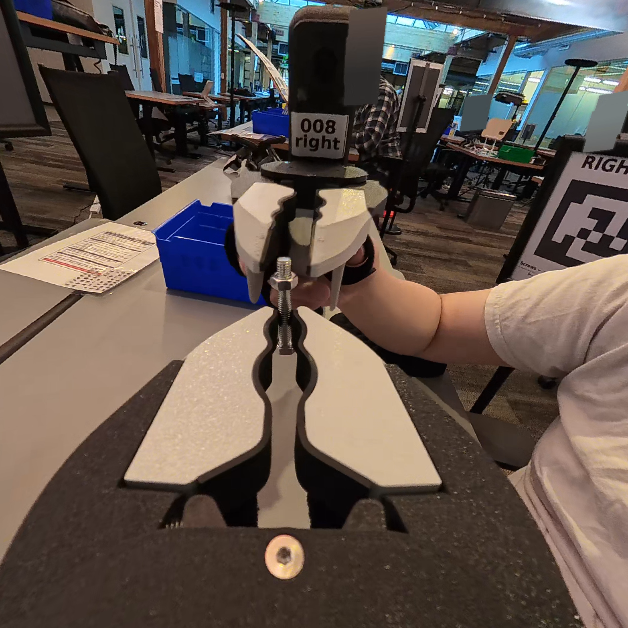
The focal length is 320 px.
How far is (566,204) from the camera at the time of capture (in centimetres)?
68.9

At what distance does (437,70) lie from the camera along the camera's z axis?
5.837 feet

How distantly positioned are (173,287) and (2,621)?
554mm

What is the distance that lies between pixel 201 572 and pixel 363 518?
0.093 ft

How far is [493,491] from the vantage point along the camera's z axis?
0.212ft

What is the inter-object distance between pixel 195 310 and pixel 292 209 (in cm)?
37.8

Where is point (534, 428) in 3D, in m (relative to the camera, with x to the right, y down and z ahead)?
(0.957, 0.508, 1.478)

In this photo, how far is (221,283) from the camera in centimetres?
53.5

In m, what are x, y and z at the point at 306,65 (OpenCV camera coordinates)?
(-0.006, -0.149, 0.203)

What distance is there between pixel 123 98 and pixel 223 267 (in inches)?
46.39

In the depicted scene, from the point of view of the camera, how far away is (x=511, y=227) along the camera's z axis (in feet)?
14.621

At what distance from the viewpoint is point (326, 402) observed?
8.2 cm

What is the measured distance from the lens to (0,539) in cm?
21.7

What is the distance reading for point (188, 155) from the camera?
16.271 ft

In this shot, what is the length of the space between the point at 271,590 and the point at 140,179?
4.929ft

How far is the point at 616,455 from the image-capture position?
29.7 centimetres

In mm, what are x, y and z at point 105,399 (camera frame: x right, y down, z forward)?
(-234, 95, 338)

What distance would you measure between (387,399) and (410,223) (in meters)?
4.052
